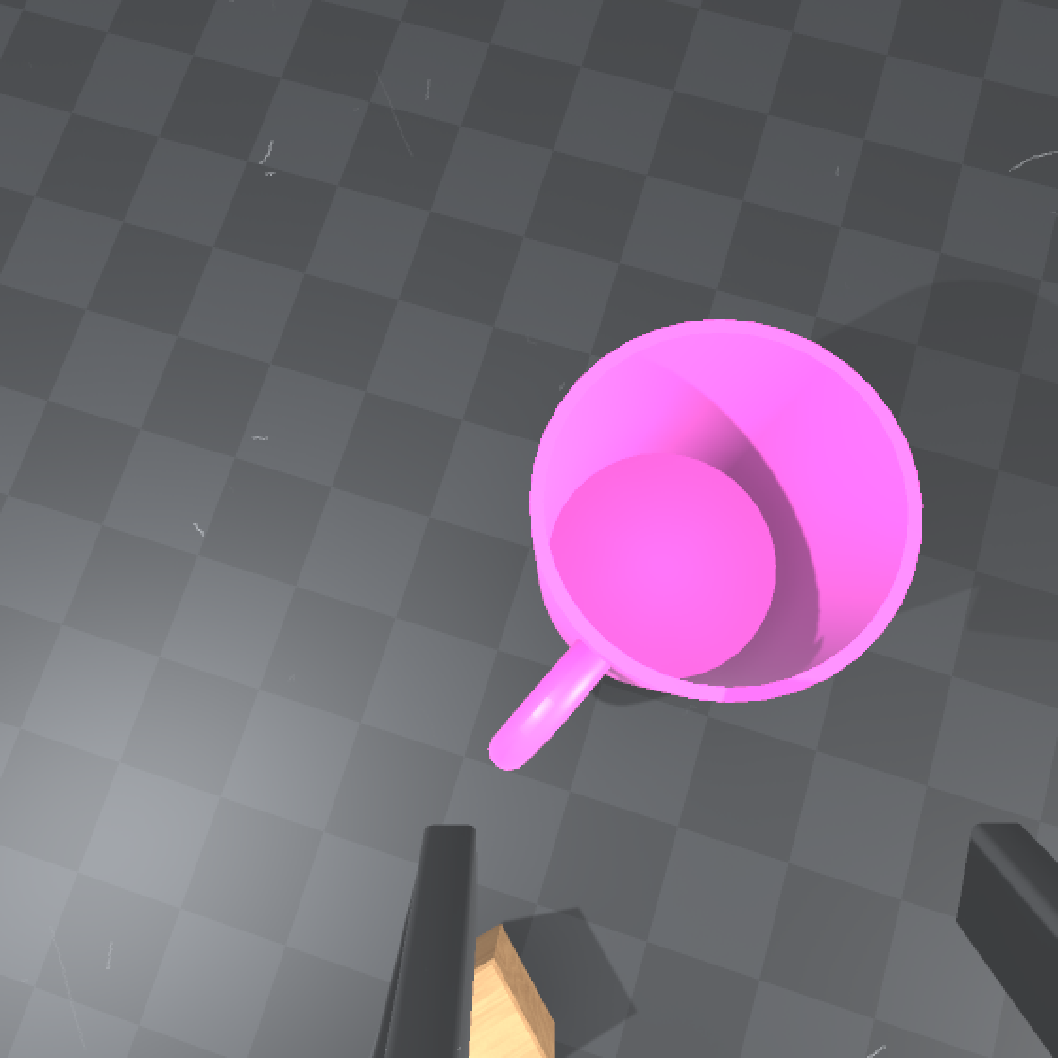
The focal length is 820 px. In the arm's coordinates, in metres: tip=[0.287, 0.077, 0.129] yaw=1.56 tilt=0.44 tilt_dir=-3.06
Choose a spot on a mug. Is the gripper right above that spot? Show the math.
Mug: at (715, 522)
Where the gripper would land: (626, 757)
Offset right in the picture ≈ 0.031 m
Offset up in the picture ≈ 0.077 m
Picture right, in the arm's axes = (cos(yaw), sin(yaw)) = (cos(1.56), sin(1.56)) = (0.011, 1.000)
Picture up, in the arm's axes = (-sin(yaw), cos(yaw)) = (-1.000, 0.011)
Move = offset right × picture right + offset up × picture up = 0.031 × (0.011, 1.000) + 0.077 × (-1.000, 0.011) = (-0.077, 0.032) m
Goal = tip + move = (0.287, 0.077) + (-0.077, 0.032) = (0.210, 0.109) m
Length of the move = √((-0.077)² + 0.032²) = 0.083 m
Lined up (within 0.02 m)? 0.083 ≥ 0.02, so no
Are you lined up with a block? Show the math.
Block: at (507, 1004)
Where the gripper would land: (626, 757)
Offset right in the picture ≈ -0.036 m
Offset up in the picture ≈ -0.062 m
Picture right, in the arm's axes = (cos(yaw), sin(yaw)) = (cos(1.56), sin(1.56)) = (0.011, 1.000)
Picture up, in the arm's axes = (-sin(yaw), cos(yaw)) = (-1.000, 0.011)
Move = offset right × picture right + offset up × picture up = -0.036 × (0.011, 1.000) + (-0.062) × (-1.000, 0.011) = (0.062, -0.037) m
Goal = tip + move = (0.287, 0.077) + (0.062, -0.037) = (0.349, 0.040) m
Length of the move = √(0.062² + (-0.037)²) = 0.072 m
Lined up (within 0.02 m)? 0.072 ≥ 0.02, so no
